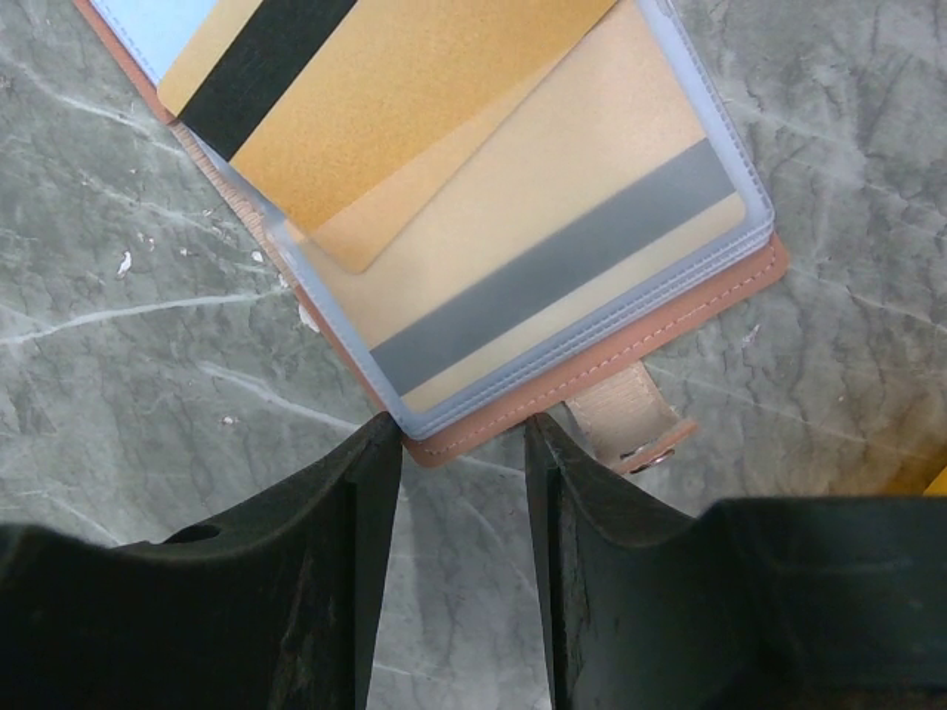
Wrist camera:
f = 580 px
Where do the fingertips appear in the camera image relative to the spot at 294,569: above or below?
above
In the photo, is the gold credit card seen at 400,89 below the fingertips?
no
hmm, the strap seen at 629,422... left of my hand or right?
right
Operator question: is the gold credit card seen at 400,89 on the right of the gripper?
no
